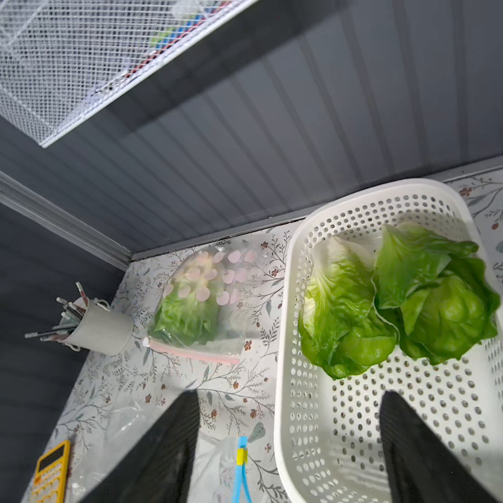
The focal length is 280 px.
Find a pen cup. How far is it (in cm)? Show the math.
Pixel: (101, 334)
Edges: (81, 320), (123, 348)
Apparent size = √((123 - 81)² + (348 - 320)²) = 50 px
True size ≈ 11.1 cm
Depth = focal length · true size / apparent size = 280 · 11.1 / 50 = 62.2 cm
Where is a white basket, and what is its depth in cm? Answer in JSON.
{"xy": [473, 397], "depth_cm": 30.7}
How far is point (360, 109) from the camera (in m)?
0.41
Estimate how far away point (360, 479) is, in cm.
31.6
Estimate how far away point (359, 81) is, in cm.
38.3
